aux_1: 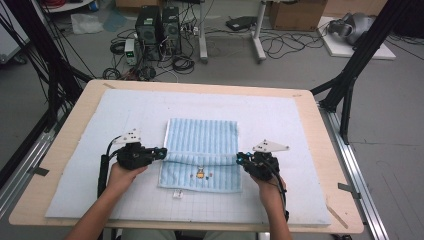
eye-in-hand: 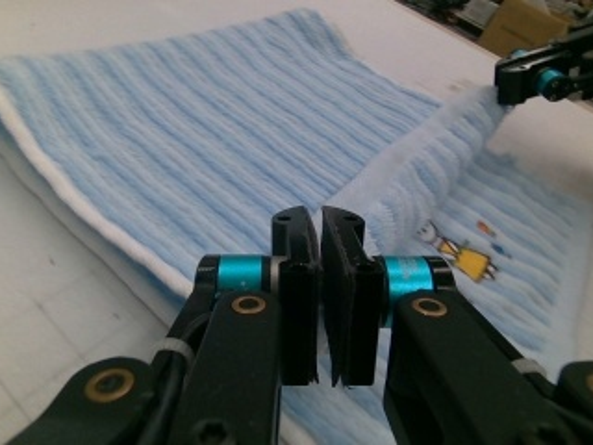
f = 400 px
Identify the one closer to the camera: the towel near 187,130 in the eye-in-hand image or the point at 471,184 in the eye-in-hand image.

The towel near 187,130 in the eye-in-hand image

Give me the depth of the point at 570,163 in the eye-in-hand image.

34.6 cm

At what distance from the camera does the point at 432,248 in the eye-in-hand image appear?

20.6 cm

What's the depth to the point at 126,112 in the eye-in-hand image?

20.1 cm

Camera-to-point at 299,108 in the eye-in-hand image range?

26.1 cm

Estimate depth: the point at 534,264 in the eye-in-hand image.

23.0 cm

